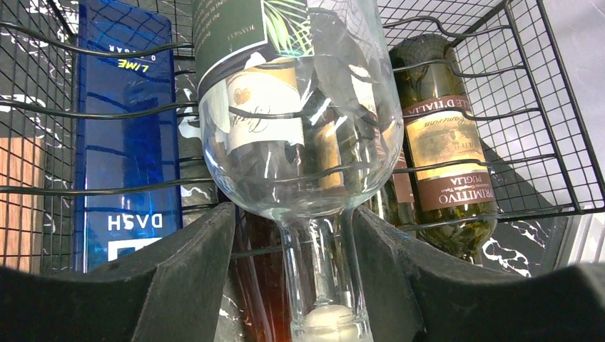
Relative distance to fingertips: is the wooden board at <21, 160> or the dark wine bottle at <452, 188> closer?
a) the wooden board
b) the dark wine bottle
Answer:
b) the dark wine bottle
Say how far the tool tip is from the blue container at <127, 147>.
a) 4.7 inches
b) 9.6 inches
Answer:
a) 4.7 inches
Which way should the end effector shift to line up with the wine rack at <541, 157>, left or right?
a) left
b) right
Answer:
b) right
